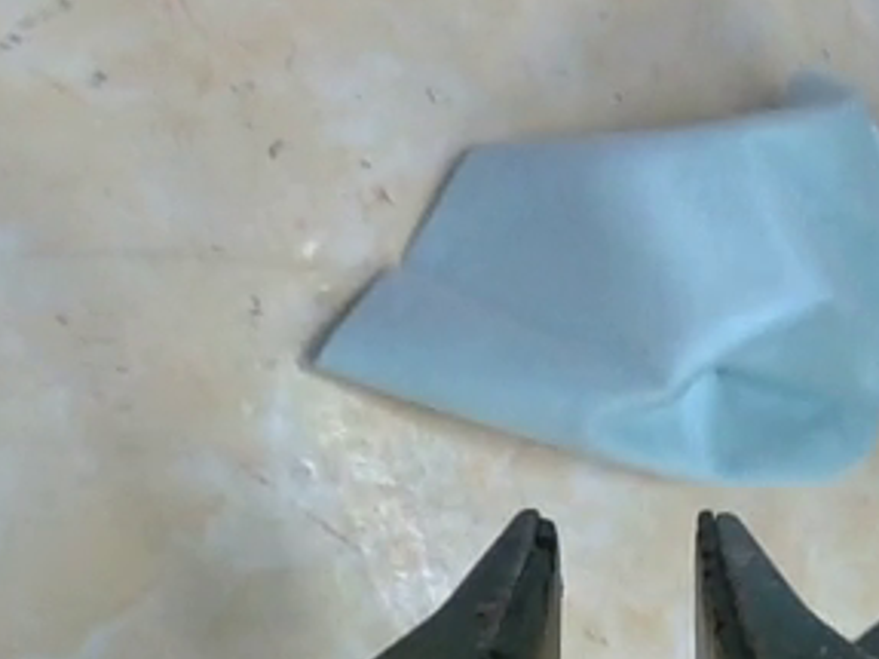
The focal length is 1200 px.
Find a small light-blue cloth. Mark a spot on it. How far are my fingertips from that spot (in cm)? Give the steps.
Where the fingertips would meet: at (629, 545), depth ~ 14.9 cm
Small light-blue cloth: at (705, 298), depth ~ 20.6 cm
Forward = object depth - fingertip depth = 20.6 - 14.9 = 5.7 cm
Right of the fingertips ~ 1.3 cm
Down from the fingertips ~ -3.5 cm
Total distance = sqrt(forward**2 + right**2 + down**2) = sqrt(5.7**2 + 1.3**2 + (-3.5)**2) = 6.8 cm
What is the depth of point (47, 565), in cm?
17.3
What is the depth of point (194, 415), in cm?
18.6
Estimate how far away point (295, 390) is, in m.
0.196
